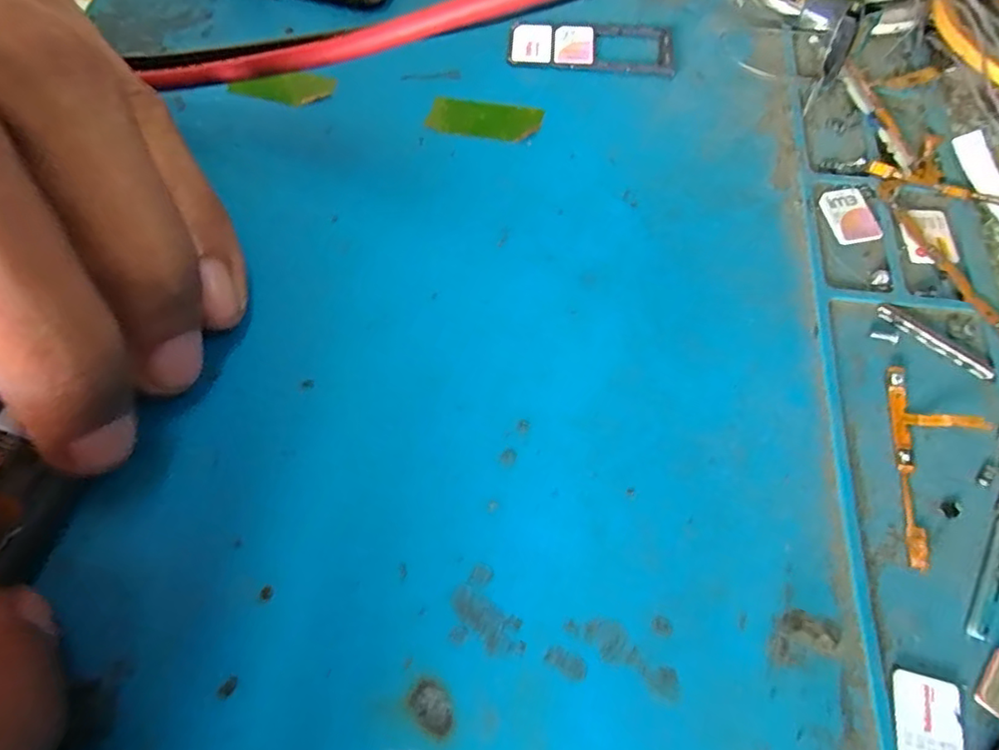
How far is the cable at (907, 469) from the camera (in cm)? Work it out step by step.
Endpoints: (901, 366), (925, 571)
Real size ≈ 3.4 cm
Size in pixels = √((925 − 901)² + (571 − 366)²) = 206 px
Focal length ≈ 550 px
Distance from the camera = focal length × real size / size in pixels = 550 × 3.4 / 206 = 9.1 cm
